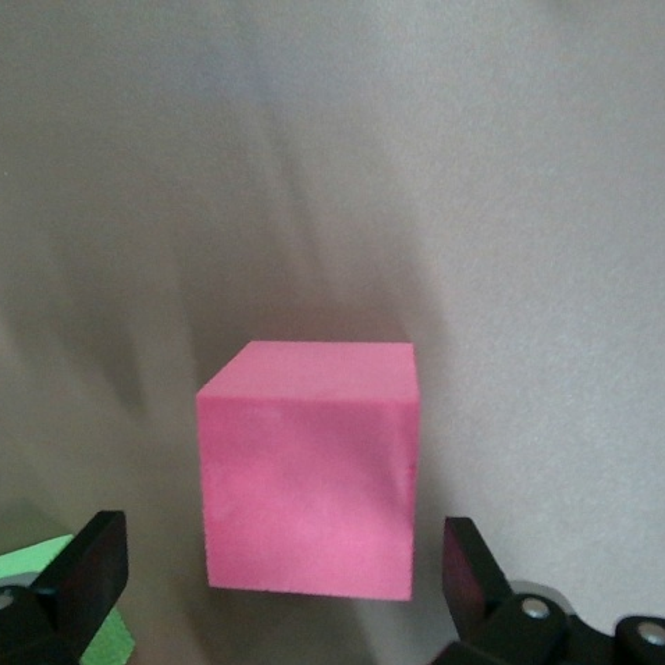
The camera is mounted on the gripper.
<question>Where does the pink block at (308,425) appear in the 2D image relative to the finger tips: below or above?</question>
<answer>above</answer>
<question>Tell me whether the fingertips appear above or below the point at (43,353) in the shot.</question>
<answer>below</answer>
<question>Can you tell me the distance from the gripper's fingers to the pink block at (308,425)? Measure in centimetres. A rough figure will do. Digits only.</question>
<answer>5</answer>
